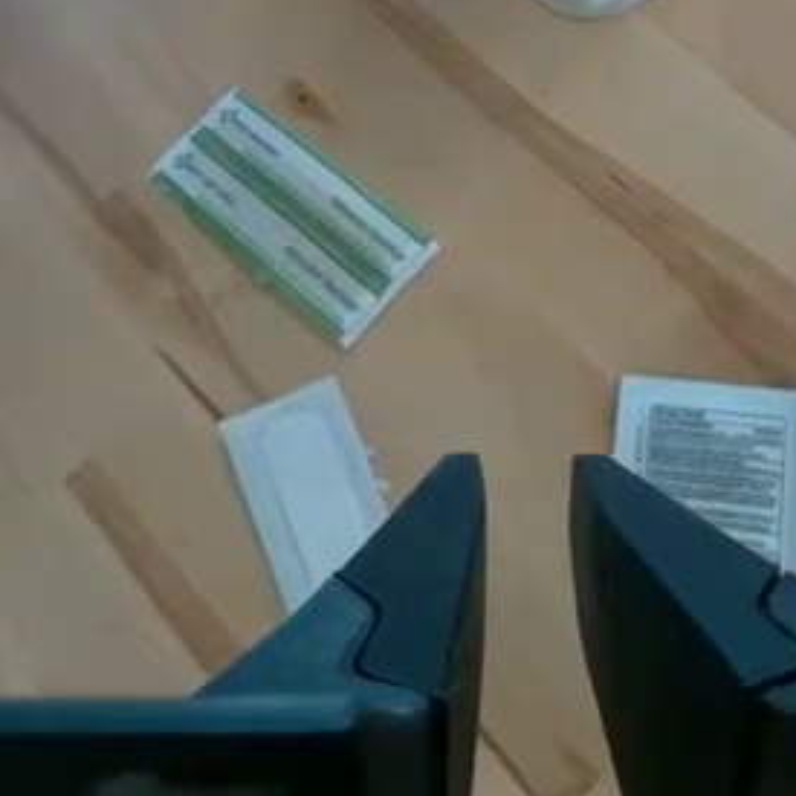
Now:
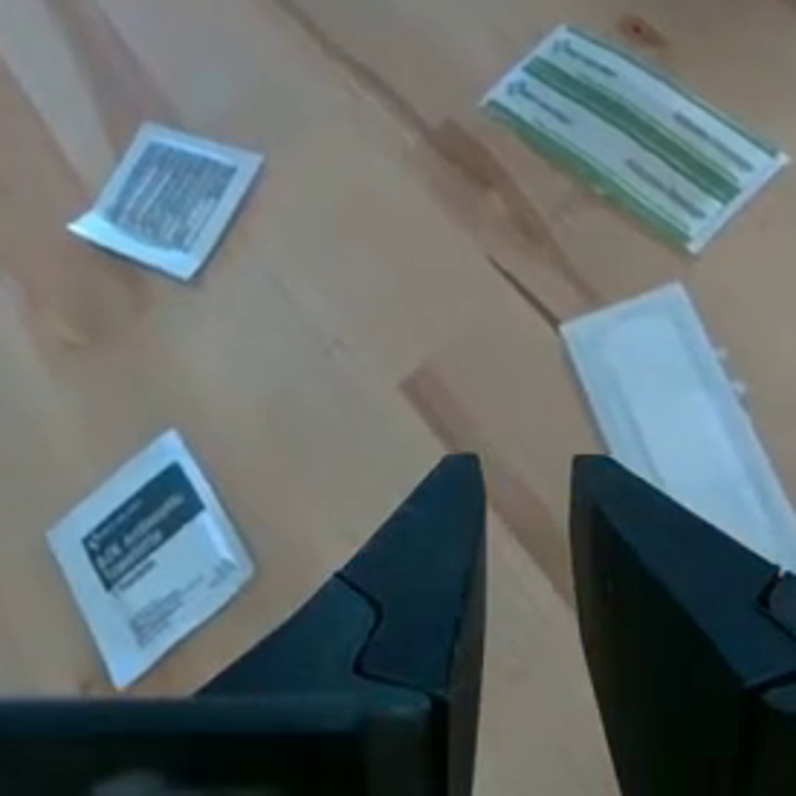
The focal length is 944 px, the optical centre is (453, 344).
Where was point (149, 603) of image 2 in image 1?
out of view
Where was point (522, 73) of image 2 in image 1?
[190, 144]
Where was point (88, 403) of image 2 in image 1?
out of view
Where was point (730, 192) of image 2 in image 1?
[383, 283]
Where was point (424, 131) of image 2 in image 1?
[90, 205]
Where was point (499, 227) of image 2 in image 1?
[164, 314]
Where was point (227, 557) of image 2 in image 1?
out of view
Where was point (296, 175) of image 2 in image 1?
out of view
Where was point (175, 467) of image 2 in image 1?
out of view
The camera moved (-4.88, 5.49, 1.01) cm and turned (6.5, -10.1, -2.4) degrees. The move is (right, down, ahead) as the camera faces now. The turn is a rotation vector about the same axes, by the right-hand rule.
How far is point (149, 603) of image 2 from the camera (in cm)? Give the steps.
In image 1: out of view, so can't triangulate
Depth by eye ~ 25.9 cm
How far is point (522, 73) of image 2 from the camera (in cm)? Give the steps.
In image 1: (190, 144)
Lens distortion: small
With the camera's turn undone = (190, 144) rotated by (-6.5, 10.1, 2.4) degrees = (372, 252)
Parallax in y = 252 - 73 = 179 px
Pixels from centre = 252 - 344 = -92 px
Depth = (focal length * move down - pixels from centre * move ahead) / parallax = (944 * 5.49 - (-92) * 1.01) / 179 = (5182.56 - (-92.92)) / 179 = 5275.48 / 179 = 29.5 cm
